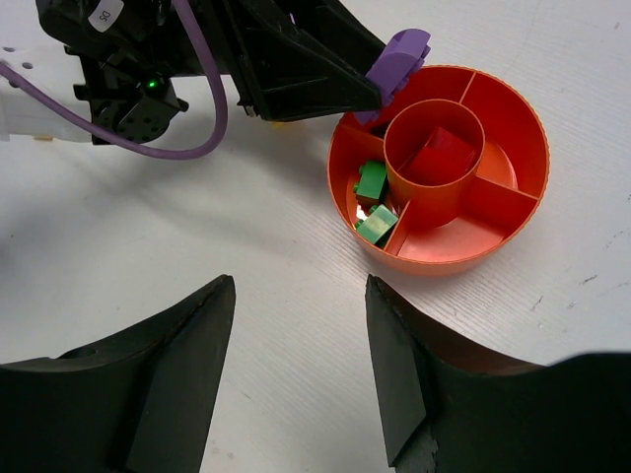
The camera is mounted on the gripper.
Prompt: Work out how far the small green light at (x=151, y=86) is from the camera's viewpoint. Tell me briefly.
Response: Somewhere near 0.311 m.

Prompt: Work out how far the surface at (x=615, y=415) is from the camera's viewpoint. Tell me briefly.
Response: Somewhere near 0.032 m.

Prompt: Work out how far the surface at (x=514, y=260) is from the camera's viewpoint. Tell me briefly.
Response: Somewhere near 0.327 m.

Prompt: Work out how far the surface at (x=229, y=68) is from the camera's viewpoint. Tell me briefly.
Response: Somewhere near 0.267 m.

